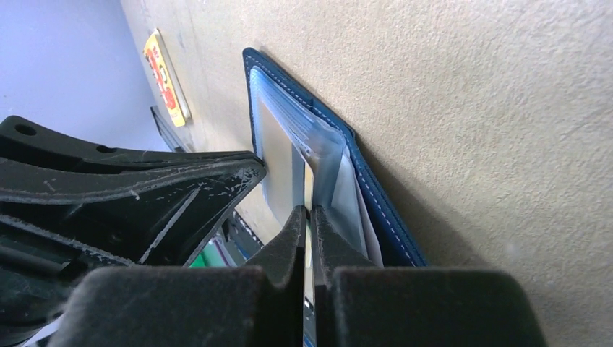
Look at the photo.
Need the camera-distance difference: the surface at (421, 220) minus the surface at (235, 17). around -63 millimetres
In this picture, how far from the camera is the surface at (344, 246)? around 92 millimetres
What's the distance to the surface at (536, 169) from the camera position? around 72 millimetres
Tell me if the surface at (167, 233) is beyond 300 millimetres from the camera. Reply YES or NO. NO
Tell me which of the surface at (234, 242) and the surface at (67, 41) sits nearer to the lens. the surface at (234, 242)
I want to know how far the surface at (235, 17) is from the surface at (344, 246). around 147 millimetres
